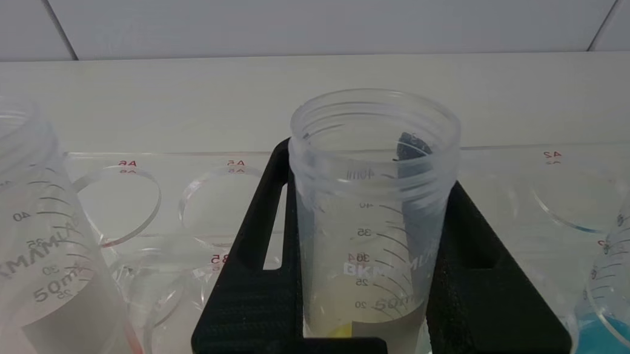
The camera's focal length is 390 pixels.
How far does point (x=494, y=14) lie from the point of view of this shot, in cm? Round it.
I'd estimate 30 cm.
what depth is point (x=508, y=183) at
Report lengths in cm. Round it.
About 23 cm from the camera.
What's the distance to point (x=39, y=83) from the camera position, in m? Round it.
Roughly 0.31 m.
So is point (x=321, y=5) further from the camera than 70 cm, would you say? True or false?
False
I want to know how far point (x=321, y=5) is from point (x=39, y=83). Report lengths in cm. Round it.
Just about 23 cm.
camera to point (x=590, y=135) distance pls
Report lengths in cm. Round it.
Approximately 26 cm.
